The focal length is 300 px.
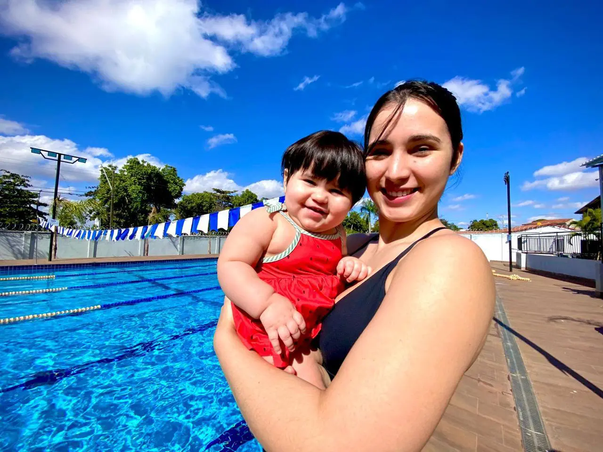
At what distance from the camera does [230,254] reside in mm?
1347

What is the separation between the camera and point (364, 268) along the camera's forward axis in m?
1.44

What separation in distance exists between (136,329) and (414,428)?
765 centimetres

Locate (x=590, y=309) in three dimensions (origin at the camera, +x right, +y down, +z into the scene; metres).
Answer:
(7.16, 2.08, 7.49)

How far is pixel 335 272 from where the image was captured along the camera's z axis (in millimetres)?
1586

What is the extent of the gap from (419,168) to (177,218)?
34.5m

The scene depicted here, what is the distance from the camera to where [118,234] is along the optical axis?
16047 mm

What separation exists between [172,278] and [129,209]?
19378 millimetres

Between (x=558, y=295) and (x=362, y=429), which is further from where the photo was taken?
(x=558, y=295)

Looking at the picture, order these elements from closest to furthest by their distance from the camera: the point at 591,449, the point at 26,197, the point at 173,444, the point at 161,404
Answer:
the point at 591,449 < the point at 173,444 < the point at 161,404 < the point at 26,197

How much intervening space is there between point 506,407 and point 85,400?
5.19 meters

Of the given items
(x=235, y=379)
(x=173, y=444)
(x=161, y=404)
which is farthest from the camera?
(x=161, y=404)

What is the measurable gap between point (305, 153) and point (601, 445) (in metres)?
3.44

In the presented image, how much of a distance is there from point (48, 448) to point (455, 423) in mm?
4268

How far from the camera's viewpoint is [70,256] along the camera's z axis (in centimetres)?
1916

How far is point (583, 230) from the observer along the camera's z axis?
16125 millimetres

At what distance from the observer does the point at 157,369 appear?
514 cm

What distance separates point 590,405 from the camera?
123 inches

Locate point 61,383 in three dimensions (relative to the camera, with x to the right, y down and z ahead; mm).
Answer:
(-3583, 2364, 4512)

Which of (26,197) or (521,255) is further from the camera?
(26,197)

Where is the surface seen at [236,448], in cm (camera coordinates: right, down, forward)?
(-75, 256, 346)

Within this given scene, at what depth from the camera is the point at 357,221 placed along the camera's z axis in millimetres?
39406

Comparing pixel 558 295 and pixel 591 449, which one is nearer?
pixel 591 449
